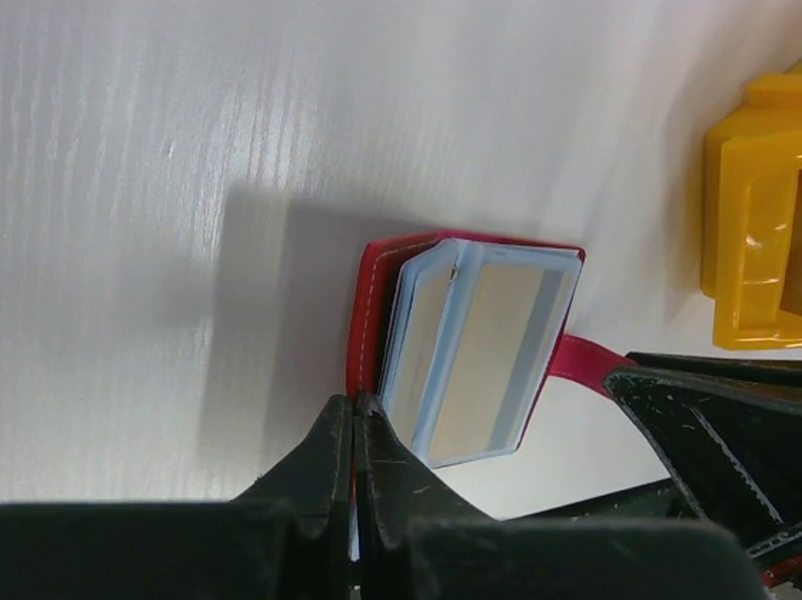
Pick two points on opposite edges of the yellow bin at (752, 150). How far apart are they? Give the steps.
Real span ≈ 13.0 cm
Opposite edges: (751, 83), (751, 347)
Span in the image = 347 − 83 = 264 px
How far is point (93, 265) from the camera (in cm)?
14.3
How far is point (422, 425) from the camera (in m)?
0.22
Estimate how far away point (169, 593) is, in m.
0.03
